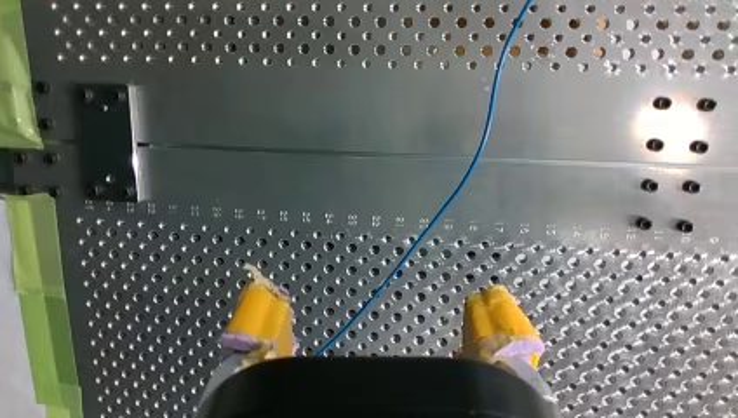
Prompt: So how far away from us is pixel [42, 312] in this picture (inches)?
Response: It's 19.9 inches away.

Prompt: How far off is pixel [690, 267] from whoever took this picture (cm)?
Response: I'd say 40.6 centimetres.

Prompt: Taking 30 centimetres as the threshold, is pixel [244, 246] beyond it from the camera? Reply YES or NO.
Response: YES

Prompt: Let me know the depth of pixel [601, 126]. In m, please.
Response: The depth is 0.391 metres.

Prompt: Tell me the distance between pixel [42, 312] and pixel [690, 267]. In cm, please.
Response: I get 57.3 centimetres.

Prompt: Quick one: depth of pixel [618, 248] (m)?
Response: About 0.411 metres from the camera.

